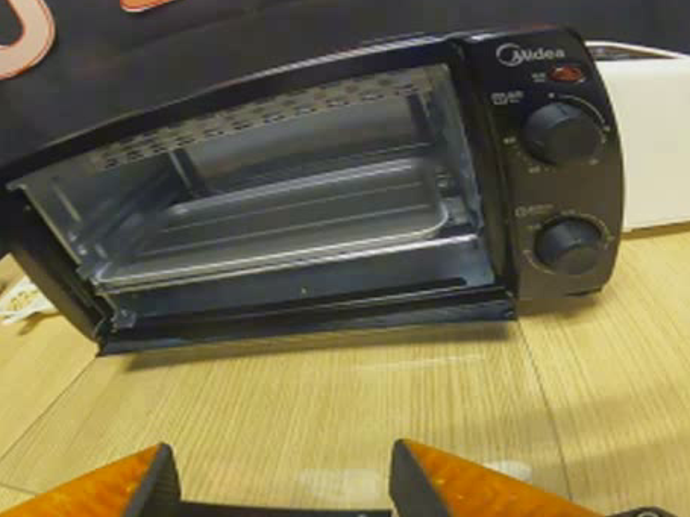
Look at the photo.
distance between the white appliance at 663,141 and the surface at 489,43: 20.1 cm
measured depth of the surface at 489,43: 18.1 cm
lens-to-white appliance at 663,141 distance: 29.1 cm
